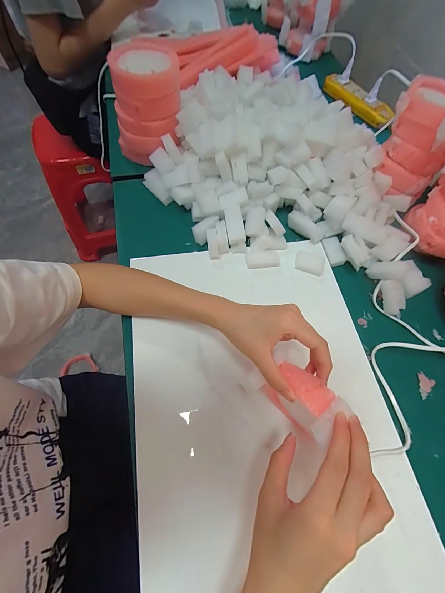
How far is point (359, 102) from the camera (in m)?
0.571
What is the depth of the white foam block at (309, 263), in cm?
39.2
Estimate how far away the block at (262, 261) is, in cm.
39.1
